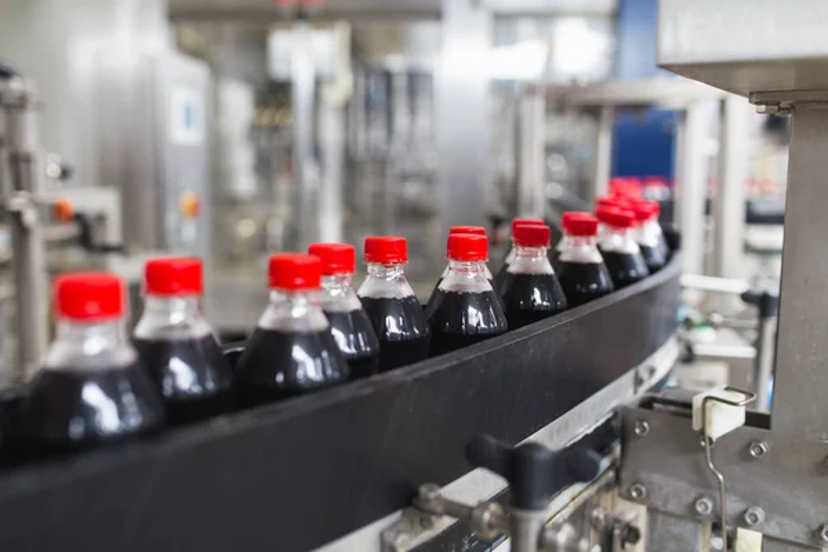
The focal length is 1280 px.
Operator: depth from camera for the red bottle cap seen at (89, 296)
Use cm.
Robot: Somewhere near 56.1 cm.
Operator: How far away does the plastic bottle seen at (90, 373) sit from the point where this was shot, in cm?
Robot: Approximately 57.1 cm.
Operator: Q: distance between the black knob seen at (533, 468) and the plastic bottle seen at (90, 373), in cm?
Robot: Best guess: 21.1 cm.
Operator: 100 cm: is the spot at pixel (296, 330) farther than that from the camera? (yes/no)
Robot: No
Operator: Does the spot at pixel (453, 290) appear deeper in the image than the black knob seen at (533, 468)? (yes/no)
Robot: Yes
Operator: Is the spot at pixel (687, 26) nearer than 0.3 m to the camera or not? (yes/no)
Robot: No
